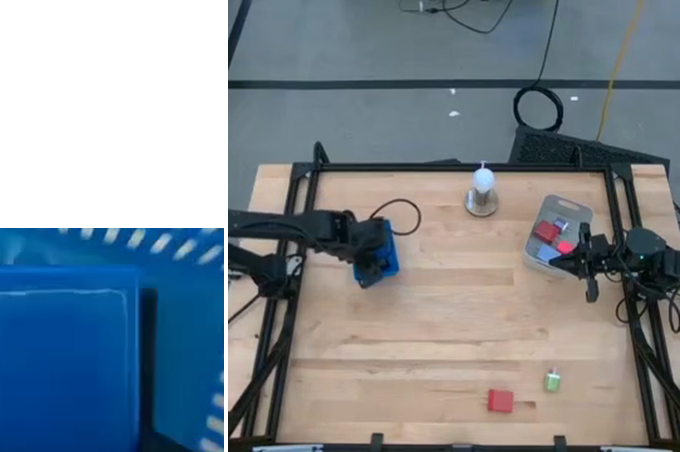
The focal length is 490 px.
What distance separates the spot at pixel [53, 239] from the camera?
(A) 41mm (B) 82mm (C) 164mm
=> (C)
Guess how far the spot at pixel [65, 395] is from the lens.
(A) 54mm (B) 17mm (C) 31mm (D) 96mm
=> (D)
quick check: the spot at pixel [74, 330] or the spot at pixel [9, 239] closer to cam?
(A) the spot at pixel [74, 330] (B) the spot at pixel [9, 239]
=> (A)
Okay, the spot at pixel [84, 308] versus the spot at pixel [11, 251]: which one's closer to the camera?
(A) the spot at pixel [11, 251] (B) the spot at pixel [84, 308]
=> (B)
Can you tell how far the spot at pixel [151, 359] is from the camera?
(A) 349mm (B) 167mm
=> (B)
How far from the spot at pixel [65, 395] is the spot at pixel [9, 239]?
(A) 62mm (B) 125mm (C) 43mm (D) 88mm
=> (D)
